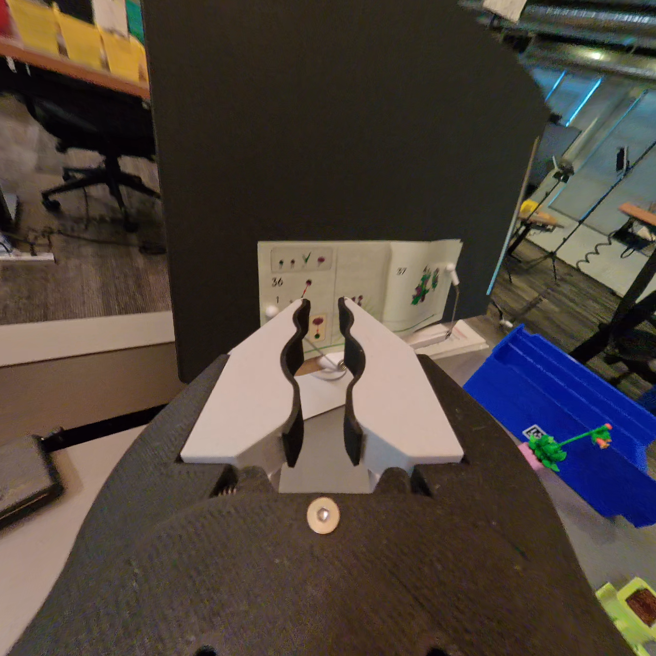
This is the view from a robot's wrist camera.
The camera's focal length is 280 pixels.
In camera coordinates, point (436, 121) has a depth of 9.6 inches.
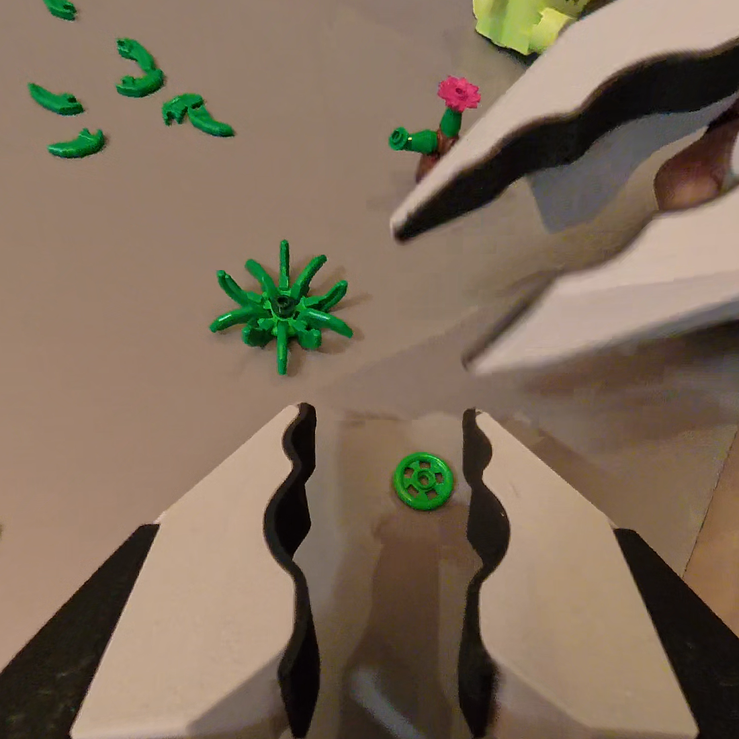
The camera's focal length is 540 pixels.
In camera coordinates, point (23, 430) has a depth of 6.3 inches.
